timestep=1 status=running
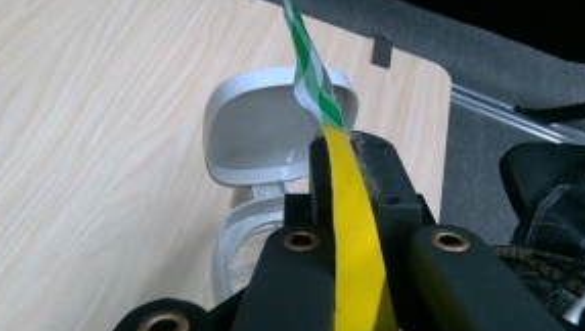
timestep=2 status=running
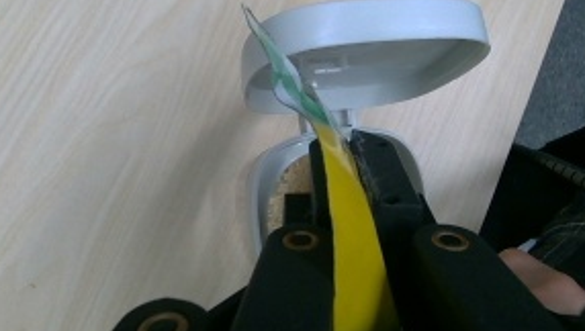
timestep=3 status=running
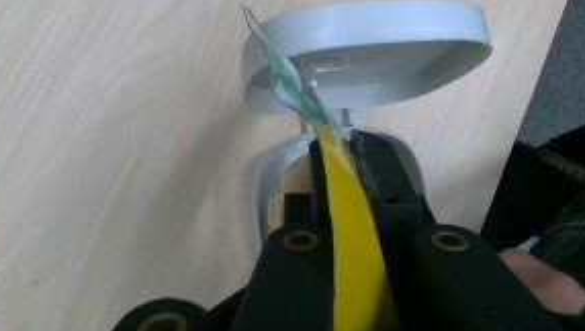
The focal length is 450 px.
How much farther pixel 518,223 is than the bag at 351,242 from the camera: 25 cm.
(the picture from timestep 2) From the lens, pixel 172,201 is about 27 cm away.
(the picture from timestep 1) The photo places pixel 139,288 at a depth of 31 cm.
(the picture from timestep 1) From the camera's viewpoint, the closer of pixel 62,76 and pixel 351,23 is pixel 62,76.
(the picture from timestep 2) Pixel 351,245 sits 8 cm from the camera.
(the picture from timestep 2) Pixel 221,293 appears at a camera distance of 28 cm.
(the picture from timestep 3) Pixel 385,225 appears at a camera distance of 8 cm.
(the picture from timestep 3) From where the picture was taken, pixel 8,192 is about 26 cm away.
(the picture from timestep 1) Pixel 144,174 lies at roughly 35 cm from the camera.
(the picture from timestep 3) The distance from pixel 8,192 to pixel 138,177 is 7 cm.
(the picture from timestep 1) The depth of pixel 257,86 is 19 cm.
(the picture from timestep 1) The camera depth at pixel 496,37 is 163 cm.
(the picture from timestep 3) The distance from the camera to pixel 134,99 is 27 cm.
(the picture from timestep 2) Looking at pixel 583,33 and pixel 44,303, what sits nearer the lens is pixel 44,303.
